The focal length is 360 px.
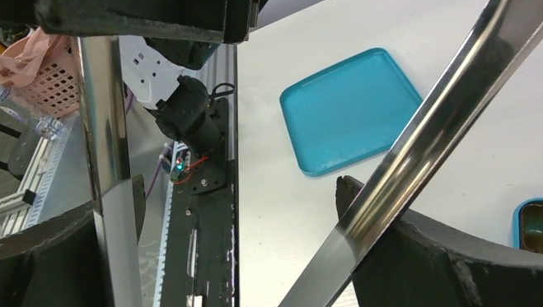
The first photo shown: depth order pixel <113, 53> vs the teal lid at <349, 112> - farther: the teal lid at <349, 112>
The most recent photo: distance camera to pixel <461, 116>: 8.3 cm
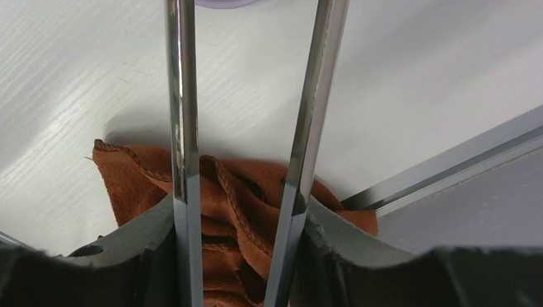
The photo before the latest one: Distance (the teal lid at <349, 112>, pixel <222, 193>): 22.5 cm
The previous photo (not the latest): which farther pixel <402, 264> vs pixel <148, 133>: pixel <148, 133>
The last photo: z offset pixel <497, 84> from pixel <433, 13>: 2.8 cm
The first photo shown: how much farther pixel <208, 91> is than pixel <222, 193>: 15.6 cm
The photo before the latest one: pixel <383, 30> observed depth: 60.4 cm
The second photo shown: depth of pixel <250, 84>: 19.6 cm
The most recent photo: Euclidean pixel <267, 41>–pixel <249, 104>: 3.9 cm
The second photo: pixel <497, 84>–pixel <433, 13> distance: 6.1 cm
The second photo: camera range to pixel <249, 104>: 20.5 cm
